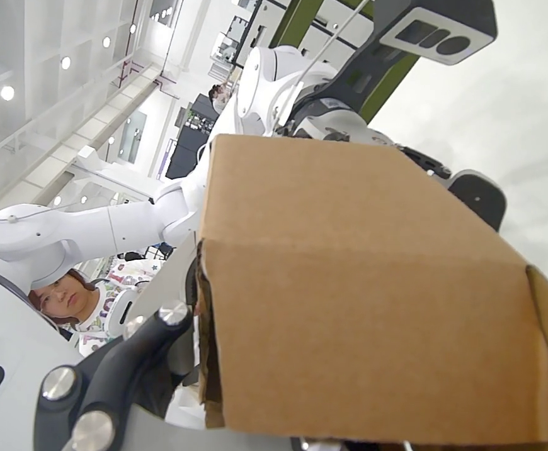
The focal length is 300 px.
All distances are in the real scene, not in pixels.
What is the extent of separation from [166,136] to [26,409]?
20.745 ft

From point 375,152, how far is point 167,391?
0.118m

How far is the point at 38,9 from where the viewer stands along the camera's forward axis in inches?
147.85

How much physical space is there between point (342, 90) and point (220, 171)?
7.90 inches

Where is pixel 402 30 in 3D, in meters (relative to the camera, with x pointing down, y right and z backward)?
(-0.114, 0.074, -0.182)

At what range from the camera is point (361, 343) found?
0.210 feet

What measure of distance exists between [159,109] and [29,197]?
10.062 feet

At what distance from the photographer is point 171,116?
6.052 meters

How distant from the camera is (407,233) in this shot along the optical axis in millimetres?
83

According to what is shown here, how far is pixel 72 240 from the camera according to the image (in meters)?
0.456

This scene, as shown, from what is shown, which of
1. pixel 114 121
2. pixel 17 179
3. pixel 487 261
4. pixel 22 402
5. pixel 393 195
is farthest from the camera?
pixel 114 121

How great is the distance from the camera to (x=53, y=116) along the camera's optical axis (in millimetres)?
4857

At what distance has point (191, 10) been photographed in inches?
227.81

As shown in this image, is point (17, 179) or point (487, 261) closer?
point (487, 261)

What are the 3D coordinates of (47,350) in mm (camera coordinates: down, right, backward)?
(162, -288, -335)

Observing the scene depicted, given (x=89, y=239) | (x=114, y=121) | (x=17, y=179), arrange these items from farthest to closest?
(x=114, y=121)
(x=17, y=179)
(x=89, y=239)

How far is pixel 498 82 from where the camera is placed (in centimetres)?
34.6

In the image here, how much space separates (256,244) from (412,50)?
196 millimetres

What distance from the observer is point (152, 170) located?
5.811 meters

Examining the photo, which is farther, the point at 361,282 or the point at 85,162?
the point at 85,162

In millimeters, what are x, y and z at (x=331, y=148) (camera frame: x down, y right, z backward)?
(-32, 23, -131)

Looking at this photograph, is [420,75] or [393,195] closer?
[393,195]

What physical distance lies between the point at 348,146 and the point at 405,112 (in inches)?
16.11
